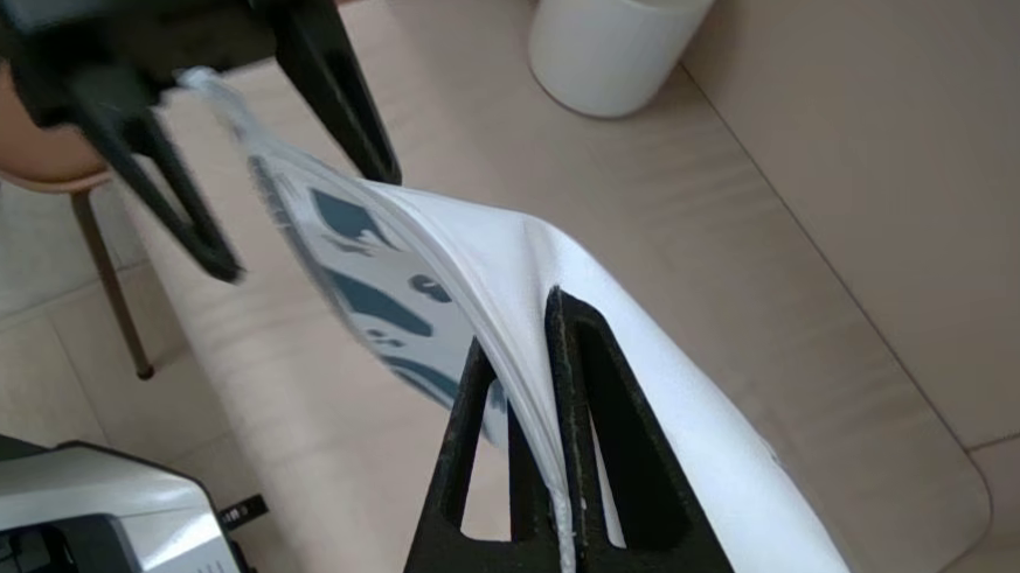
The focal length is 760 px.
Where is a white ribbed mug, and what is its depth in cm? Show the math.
Location: (592, 65)
Opposite edges: (534, 16), (702, 16)
Size in the image = 702 − 534 = 168 px
Physical size ≈ 10.0 cm
Depth = focal length × physical size ÷ size in the image = 760 × 10.0 ÷ 168 = 45.2 cm
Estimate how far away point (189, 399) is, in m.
1.21
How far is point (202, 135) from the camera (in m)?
0.43
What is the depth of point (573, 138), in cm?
47.8
